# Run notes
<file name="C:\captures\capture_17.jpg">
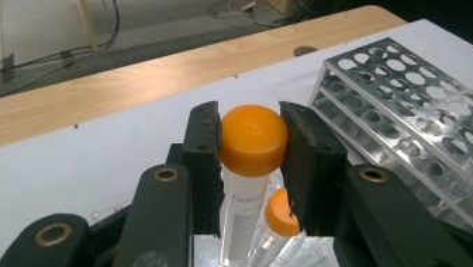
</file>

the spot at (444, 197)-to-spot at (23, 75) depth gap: 1084 millimeters
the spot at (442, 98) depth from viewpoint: 292 millimeters
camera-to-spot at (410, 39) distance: 507 millimeters
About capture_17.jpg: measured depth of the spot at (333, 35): 528 millimeters
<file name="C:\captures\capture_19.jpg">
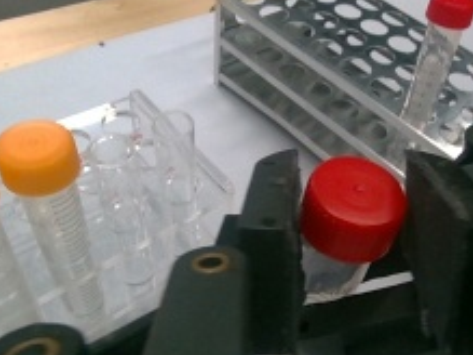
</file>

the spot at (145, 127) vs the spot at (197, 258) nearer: the spot at (197, 258)
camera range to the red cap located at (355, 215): 90 millimeters
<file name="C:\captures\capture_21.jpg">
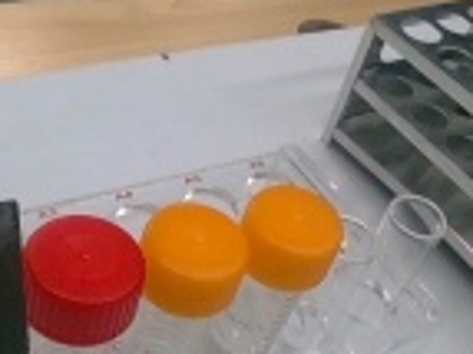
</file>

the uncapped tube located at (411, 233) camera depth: 178 millimeters
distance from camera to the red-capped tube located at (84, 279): 113 millimeters
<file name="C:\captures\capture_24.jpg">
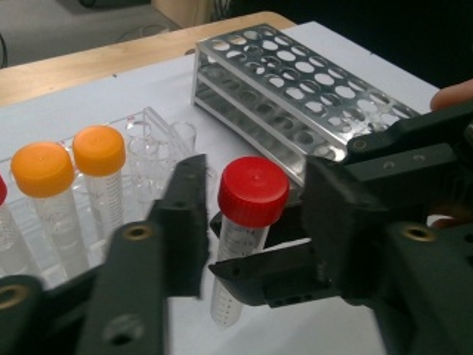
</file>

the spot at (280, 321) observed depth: 217 millimeters
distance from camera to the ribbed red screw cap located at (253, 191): 97 millimeters
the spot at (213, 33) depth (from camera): 534 millimeters
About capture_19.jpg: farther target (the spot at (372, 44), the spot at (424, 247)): the spot at (372, 44)
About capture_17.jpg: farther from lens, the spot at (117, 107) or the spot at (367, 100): the spot at (117, 107)
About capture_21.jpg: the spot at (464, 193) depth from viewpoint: 324 millimeters
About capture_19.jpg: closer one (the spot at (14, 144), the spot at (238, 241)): the spot at (238, 241)
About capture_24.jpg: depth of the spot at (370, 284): 82 millimeters
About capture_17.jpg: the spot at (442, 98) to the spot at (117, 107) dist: 345 millimeters
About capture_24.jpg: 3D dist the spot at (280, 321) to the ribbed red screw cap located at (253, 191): 154 millimeters
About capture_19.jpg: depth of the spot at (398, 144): 252 millimeters
